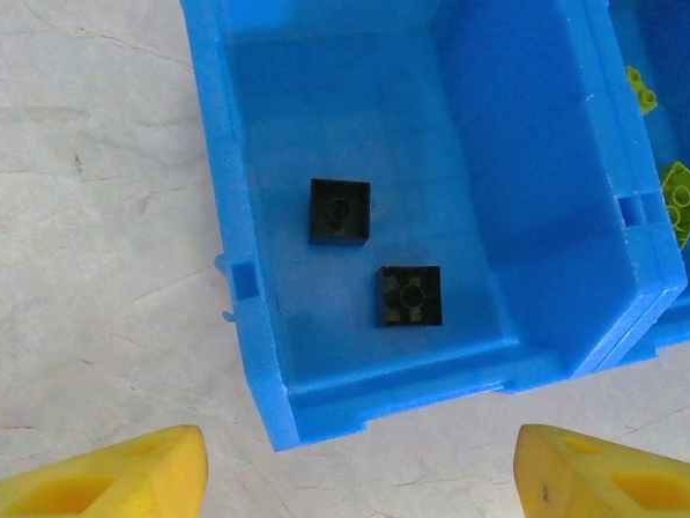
Question: Which side of the small black square plastic brick located at (341, 202) is the inner side, facing the lime-green lego located at (688, 195), in the image, left or right?
1) right
2) left
Answer: 1

Question: Is the statement 'the lime-green lego located at (688, 195) is to the left of the gripper, as the camera sees it' false or true?
1) true
2) false
Answer: 2

